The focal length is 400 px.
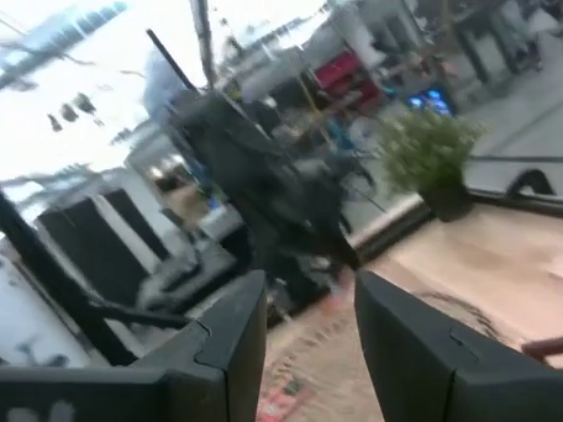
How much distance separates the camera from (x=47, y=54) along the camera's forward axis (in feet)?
12.432

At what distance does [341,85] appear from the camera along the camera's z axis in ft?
14.333

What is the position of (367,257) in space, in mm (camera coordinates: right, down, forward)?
(170, 92, 803)

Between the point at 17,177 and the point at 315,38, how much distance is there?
10.953 feet

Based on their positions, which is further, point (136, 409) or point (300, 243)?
point (300, 243)

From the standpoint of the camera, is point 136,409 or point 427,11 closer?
point 136,409

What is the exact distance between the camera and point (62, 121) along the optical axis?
12.888 ft

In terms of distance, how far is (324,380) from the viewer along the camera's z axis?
0.541 m

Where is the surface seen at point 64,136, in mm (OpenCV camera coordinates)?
(-2164, -745, 3965)

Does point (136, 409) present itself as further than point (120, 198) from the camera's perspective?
No

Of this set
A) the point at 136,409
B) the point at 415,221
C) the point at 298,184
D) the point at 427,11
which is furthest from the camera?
the point at 427,11

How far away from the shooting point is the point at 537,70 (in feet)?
13.757

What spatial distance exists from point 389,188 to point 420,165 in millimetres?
84

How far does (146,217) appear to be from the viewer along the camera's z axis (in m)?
4.176

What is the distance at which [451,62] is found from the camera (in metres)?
4.259

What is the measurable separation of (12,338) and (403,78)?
176.67 inches

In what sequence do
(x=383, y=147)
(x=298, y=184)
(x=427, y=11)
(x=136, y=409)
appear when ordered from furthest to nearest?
1. (x=427, y=11)
2. (x=383, y=147)
3. (x=298, y=184)
4. (x=136, y=409)

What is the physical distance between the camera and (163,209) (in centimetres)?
419.9

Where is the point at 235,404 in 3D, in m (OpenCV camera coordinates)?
(-0.007, 0.031, 0.064)

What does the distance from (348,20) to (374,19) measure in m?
0.272

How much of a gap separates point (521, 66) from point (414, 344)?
16.418ft

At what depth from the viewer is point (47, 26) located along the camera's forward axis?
3.708 meters

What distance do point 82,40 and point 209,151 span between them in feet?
13.626
